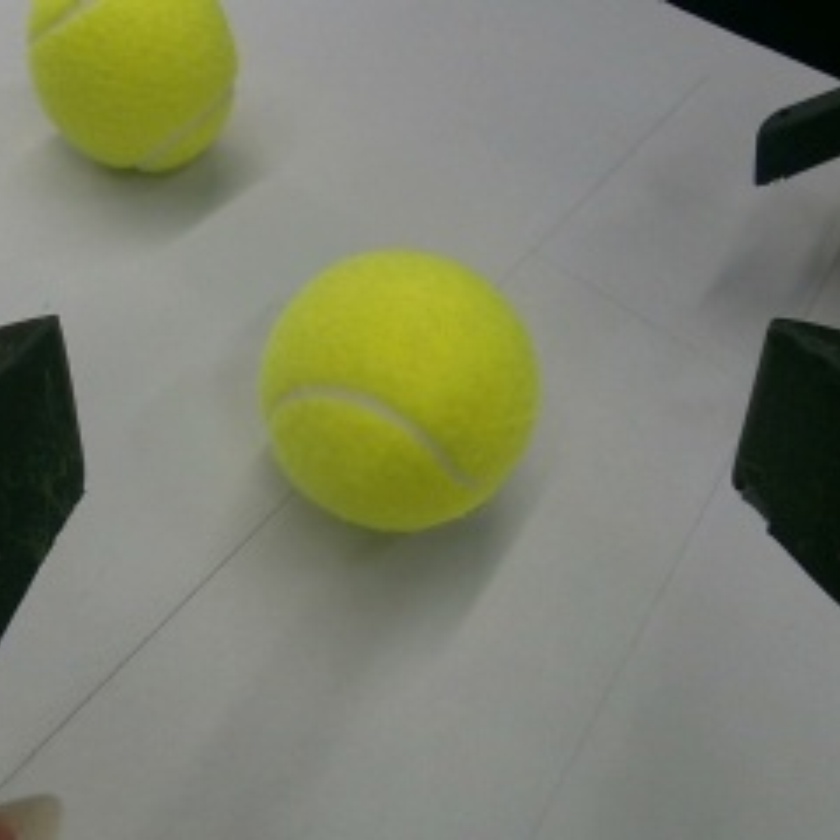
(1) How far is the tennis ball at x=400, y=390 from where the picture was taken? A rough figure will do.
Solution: 152 mm.
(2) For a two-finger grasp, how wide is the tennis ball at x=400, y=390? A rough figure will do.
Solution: 62 mm.
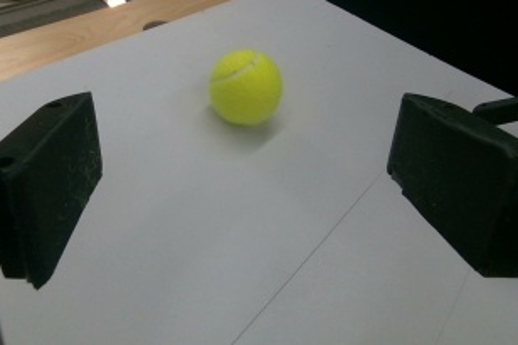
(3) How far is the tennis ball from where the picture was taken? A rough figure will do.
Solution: 298 mm.
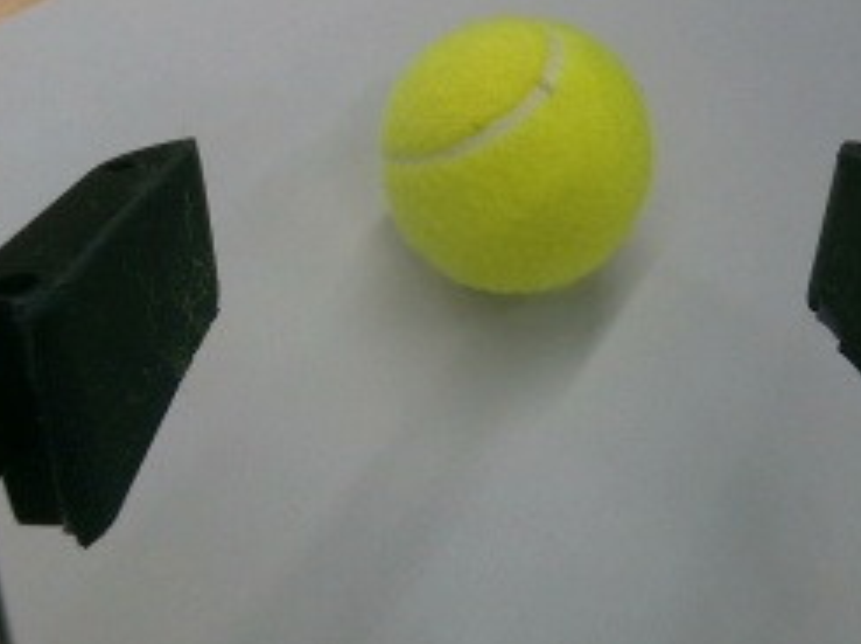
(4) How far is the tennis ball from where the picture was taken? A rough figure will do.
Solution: 157 mm.
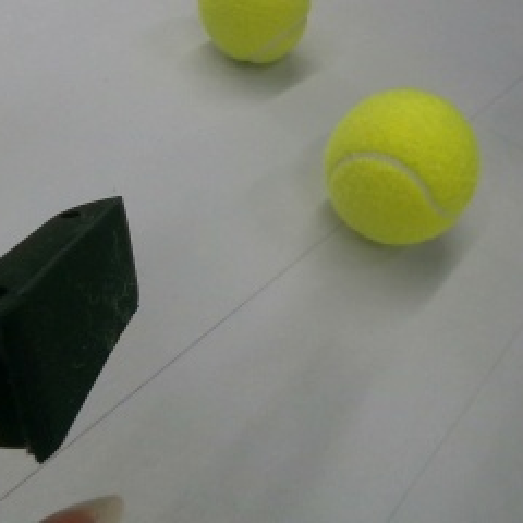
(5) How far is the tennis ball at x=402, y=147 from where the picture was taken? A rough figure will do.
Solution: 176 mm.
